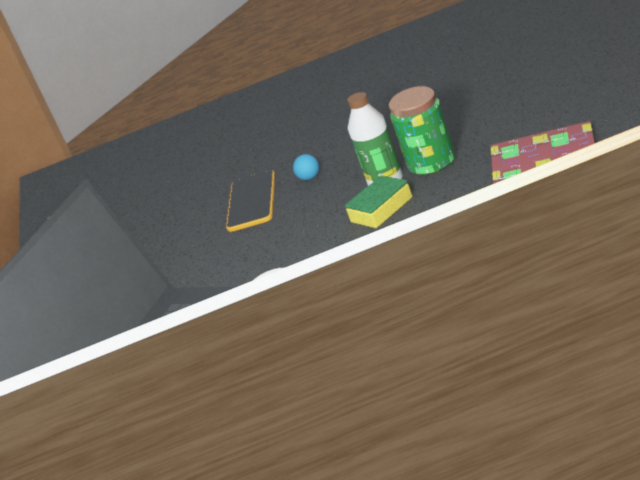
How far does the phone at (251, 201) lie from the point of view of this shot (m)? Approximately 2.10 m.
How far is the sponge at (378, 201) away from point (91, 268) (m)? Approximately 0.44 m.
Camera-to-sponge at (378, 201) range (m)? Approximately 1.91 m.
So which is further, point (14, 372) or the jar at (421, 130)? The jar at (421, 130).
Tell me if point (555, 150) is beyond 5 m from the camera. True or false? False.
Along the viewing direction, how far away is point (29, 227) (m)? Approximately 2.31 m.
